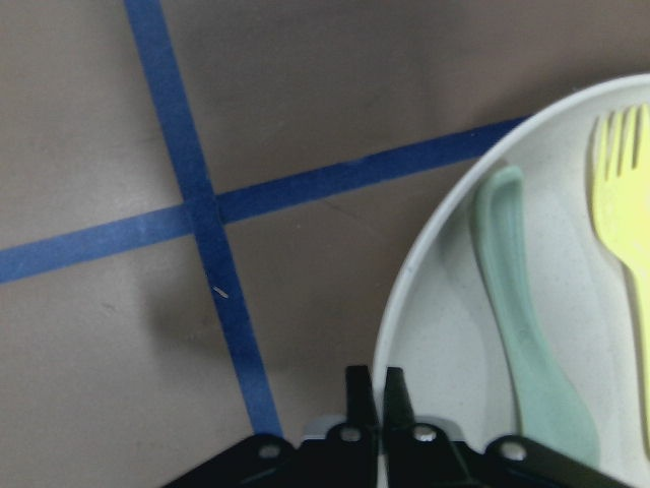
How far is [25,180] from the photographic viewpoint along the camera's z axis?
15.6cm

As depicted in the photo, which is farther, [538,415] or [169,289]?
[538,415]

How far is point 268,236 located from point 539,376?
0.418 ft

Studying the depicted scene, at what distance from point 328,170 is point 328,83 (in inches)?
1.19

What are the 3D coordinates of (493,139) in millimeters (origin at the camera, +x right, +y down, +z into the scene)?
(62, -40, 185)

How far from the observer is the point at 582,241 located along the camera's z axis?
0.192 metres

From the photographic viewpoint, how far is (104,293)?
0.169 meters

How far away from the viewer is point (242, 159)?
16.7cm

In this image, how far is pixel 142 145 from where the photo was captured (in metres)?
0.160

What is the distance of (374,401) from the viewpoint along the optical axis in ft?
0.415

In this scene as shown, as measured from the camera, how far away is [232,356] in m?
0.183

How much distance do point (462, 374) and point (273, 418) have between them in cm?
7.8

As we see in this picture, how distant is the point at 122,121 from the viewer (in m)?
0.157

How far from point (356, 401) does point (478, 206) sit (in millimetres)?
90

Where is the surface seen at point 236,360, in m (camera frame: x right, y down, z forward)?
(-0.038, 0.045, 0.184)

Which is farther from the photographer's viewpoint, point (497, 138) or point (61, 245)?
point (497, 138)

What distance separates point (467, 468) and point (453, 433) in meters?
0.011

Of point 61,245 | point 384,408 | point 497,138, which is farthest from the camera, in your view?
point 497,138

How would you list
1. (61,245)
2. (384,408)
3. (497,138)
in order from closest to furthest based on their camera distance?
1. (384,408)
2. (61,245)
3. (497,138)

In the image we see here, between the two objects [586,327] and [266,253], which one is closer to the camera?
[266,253]

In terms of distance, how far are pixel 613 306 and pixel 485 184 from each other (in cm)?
8.4

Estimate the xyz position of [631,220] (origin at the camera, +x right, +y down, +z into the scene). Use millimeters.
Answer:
(119, -9, 190)

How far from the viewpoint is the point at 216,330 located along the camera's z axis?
0.590 ft
